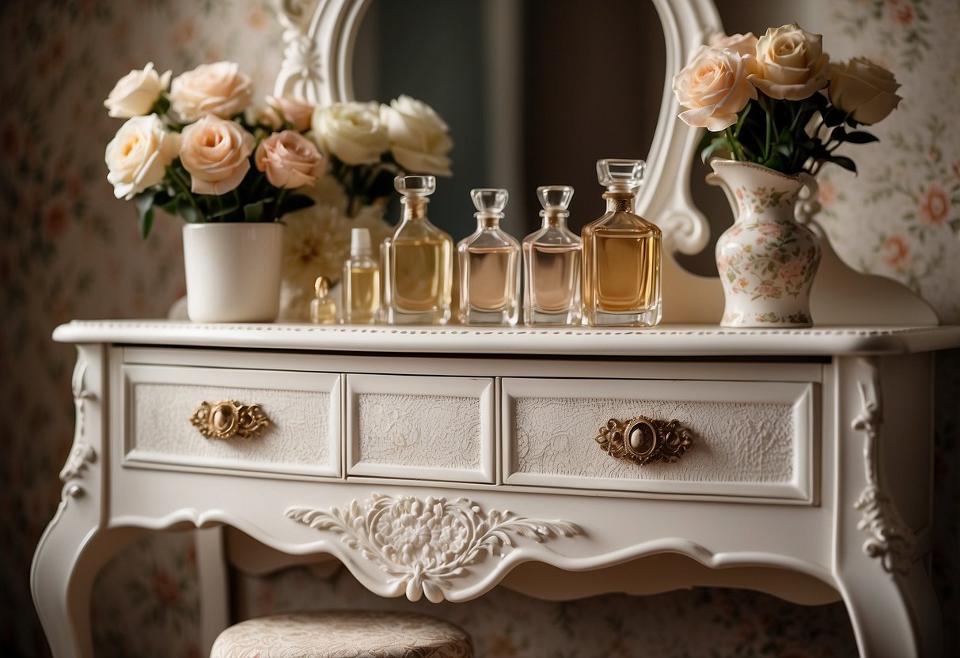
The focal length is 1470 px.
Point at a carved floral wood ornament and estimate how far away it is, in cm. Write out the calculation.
Location: (428, 536)
Opposite edges: (287, 513), (581, 533)
Size in the image = sqrt((581 - 287)^2 + (533 - 513)^2) = 295 px
True size: about 30.5 cm
Distance = focal length * true size / size in the image = 1470 * 30.5 / 295 = 152.0 cm
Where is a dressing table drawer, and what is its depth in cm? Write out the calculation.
Location: (703, 410)
Opposite edges: (502, 429), (813, 441)
Size in the image = sqrt((813 - 502)^2 + (441 - 429)^2) = 311 px
True size: about 30.7 cm
Distance = focal length * true size / size in the image = 1470 * 30.7 / 311 = 145.1 cm
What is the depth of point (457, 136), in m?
1.88
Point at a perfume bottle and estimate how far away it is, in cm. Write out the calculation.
Location: (621, 255)
Opposite edges: (619, 161), (623, 324)
Size in the image = sqrt((623 - 619)^2 + (324 - 161)^2) = 163 px
True size: about 17.6 cm
Distance = focal length * true size / size in the image = 1470 * 17.6 / 163 = 158.7 cm
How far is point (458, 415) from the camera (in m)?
1.51
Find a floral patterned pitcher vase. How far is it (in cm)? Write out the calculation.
Location: (766, 246)
Opposite edges: (760, 165), (772, 326)
Size in the image = sqrt((772 - 760)^2 + (326 - 165)^2) = 161 px
True size: about 17.0 cm
Distance = focal length * true size / size in the image = 1470 * 17.0 / 161 = 155.2 cm
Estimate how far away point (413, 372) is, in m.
1.53
